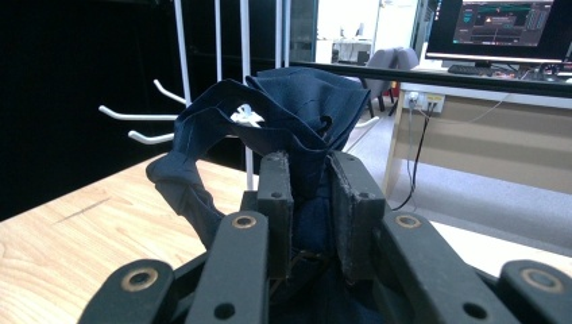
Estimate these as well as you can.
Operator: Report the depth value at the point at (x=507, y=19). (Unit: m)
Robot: 1.41 m.
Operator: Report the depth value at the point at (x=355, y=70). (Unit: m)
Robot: 1.09 m.
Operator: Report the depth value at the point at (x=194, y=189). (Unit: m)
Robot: 0.10 m.
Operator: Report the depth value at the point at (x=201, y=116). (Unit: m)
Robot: 0.12 m.
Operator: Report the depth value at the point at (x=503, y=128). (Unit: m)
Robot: 1.22 m.
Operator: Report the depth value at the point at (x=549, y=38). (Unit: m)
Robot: 1.39 m.
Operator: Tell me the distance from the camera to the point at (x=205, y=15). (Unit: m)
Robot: 1.30 m.
